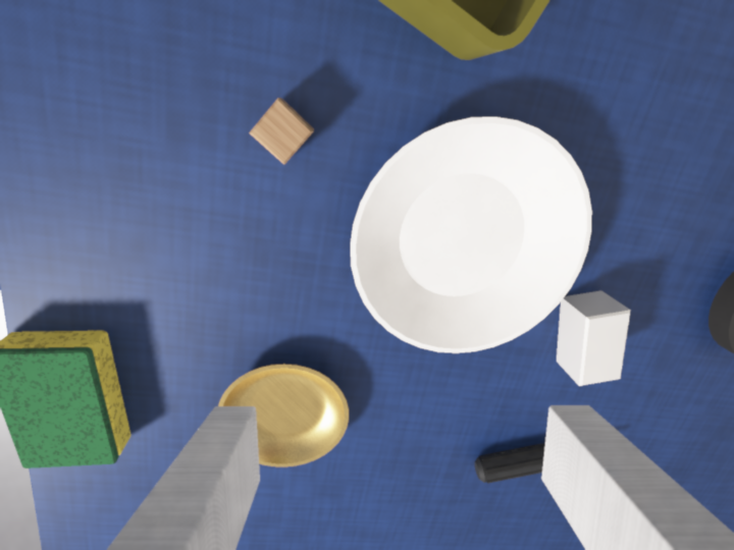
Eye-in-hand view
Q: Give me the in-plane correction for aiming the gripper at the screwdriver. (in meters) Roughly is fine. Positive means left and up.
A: (-0.11, -0.15)
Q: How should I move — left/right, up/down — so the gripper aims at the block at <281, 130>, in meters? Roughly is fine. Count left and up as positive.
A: (+0.05, +0.09)
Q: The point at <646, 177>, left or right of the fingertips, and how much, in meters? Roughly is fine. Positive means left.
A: -0.17
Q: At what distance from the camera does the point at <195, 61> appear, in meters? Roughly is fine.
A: 0.21
